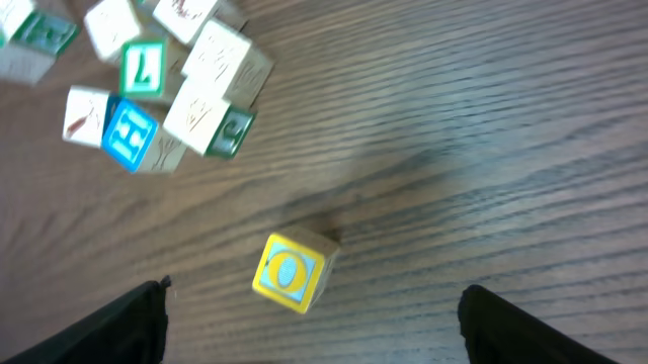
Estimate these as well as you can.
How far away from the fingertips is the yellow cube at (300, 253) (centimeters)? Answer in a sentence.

From the fingertips, the distance to the yellow cube at (300, 253) comes to 5.7 cm.

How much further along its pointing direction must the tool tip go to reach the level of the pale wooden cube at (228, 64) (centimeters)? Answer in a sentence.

Counting only the direction the gripper points, the pale wooden cube at (228, 64) is ahead of the jaw tips by 9.9 cm.

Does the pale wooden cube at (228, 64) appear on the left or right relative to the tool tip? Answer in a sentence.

Relative to the gripper, the pale wooden cube at (228, 64) is on the left.

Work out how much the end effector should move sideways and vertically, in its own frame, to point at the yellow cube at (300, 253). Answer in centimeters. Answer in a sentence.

To line the gripper up with the yellow cube at (300, 253) in its own frame, it should move 1.0 cm to the left and 2.2 cm down.

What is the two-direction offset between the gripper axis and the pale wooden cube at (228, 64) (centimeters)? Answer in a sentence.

Aligning the claw with the pale wooden cube at (228, 64) in the end effector's frame takes 4.7 cm to the left and 5.6 cm up.

